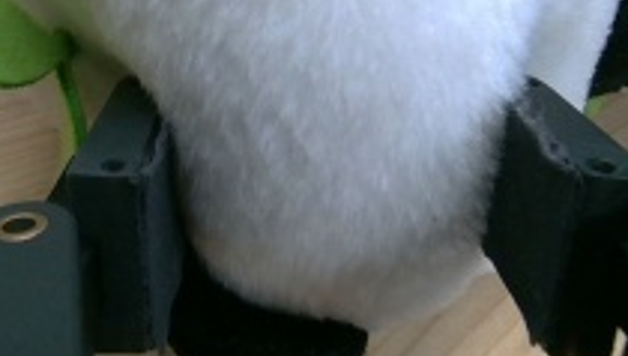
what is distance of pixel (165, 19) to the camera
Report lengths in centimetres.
Depth: 9.0 cm.
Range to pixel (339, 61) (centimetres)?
The depth is 9.1 cm.
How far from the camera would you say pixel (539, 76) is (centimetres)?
It's about 9.8 cm away.
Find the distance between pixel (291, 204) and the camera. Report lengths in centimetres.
It's 9.7 cm away.
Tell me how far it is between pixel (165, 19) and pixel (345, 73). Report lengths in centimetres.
I'd say 2.7 cm.
